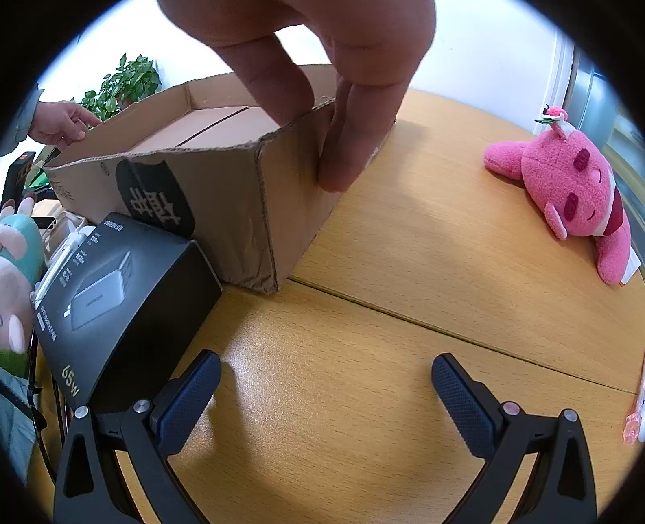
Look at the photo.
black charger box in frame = Yes
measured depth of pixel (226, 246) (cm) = 11.3
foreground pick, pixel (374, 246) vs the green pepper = Not in view
